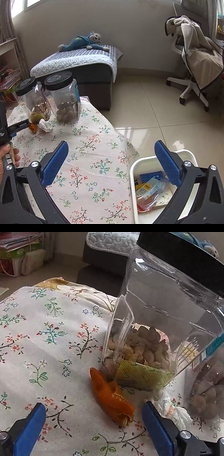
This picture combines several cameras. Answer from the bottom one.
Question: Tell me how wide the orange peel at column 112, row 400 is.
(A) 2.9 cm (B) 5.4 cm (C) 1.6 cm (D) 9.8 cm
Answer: A

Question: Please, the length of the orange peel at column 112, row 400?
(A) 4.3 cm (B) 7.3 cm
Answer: B

